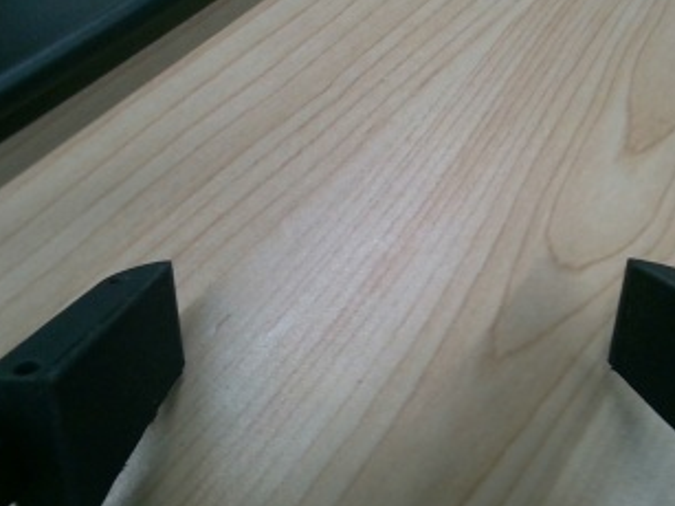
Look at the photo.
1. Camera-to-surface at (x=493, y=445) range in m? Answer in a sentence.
The photo places the surface at (x=493, y=445) at a depth of 0.127 metres.
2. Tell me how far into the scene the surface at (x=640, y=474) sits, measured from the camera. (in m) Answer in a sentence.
The z-distance from the camera to the surface at (x=640, y=474) is 0.125 metres.
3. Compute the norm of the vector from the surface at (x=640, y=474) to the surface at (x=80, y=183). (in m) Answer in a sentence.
The Euclidean distance from the surface at (x=640, y=474) to the surface at (x=80, y=183) measures 0.188 metres.
